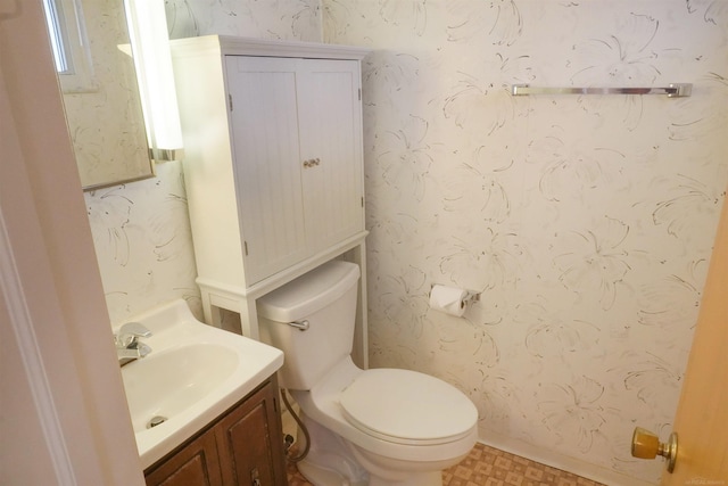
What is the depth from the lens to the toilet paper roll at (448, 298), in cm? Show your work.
Edges: (429, 296), (466, 304)
Physical size across the view ≈ 15.0 cm
Apparent size = √((466 − 429)² + (304 − 296)²) = 38 px
Focal length ≈ 480 px
Distance = focal length × physical size / apparent size = 480 × 15.0 / 38 = 189.5 cm
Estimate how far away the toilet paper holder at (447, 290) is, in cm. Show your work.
Edges: (430, 290), (479, 298)
Physical size across the view ≈ 19.8 cm
Apparent size = √((479 − 430)² + (298 − 290)²) = 50 px
Distance = focal length × physical size / apparent size = 480 × 19.8 / 50 = 190.1 cm
